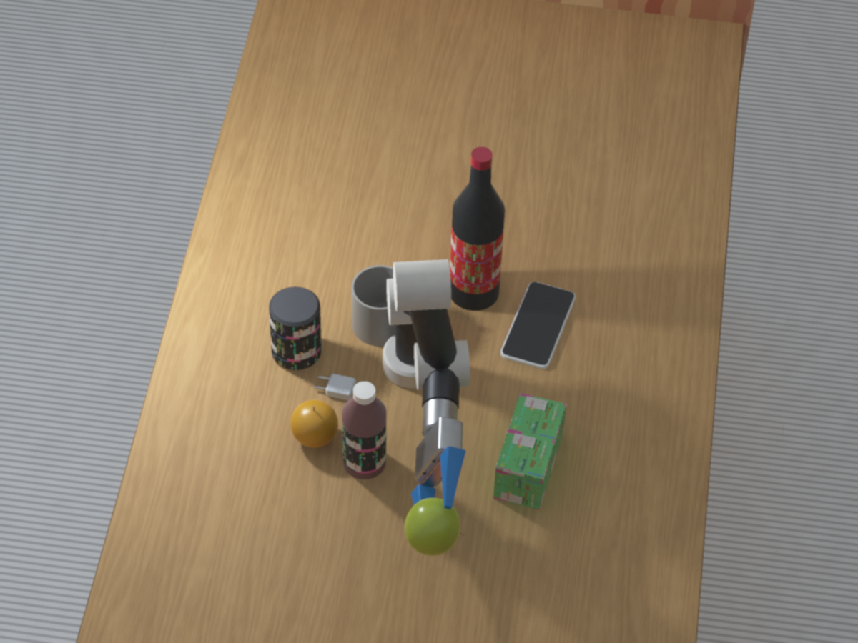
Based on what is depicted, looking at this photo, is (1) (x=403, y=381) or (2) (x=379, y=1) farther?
(2) (x=379, y=1)

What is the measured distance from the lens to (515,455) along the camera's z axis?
3.03 meters

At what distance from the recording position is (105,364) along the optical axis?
408.1cm

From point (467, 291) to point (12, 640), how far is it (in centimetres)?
105.8

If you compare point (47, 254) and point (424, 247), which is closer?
point (424, 247)

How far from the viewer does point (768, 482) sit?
3942mm

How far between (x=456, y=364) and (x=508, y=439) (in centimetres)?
12.9

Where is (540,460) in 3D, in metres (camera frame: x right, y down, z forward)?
(0.153, 0.192, 3.026)

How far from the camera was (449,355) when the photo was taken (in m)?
3.01

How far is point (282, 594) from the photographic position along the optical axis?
296.9 cm

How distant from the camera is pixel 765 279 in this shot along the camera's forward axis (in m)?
4.24

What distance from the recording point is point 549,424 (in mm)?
3064

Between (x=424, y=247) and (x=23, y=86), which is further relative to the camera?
(x=23, y=86)

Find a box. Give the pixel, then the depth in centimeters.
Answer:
(529, 451), 303.5 centimeters

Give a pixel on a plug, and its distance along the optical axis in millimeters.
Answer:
[338, 386], 3175 millimeters

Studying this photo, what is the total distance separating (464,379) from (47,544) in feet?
3.65

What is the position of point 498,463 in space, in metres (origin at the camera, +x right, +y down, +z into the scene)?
(0.096, 0.195, 3.021)

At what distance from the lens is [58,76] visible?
4553 mm

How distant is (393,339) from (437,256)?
0.673 feet
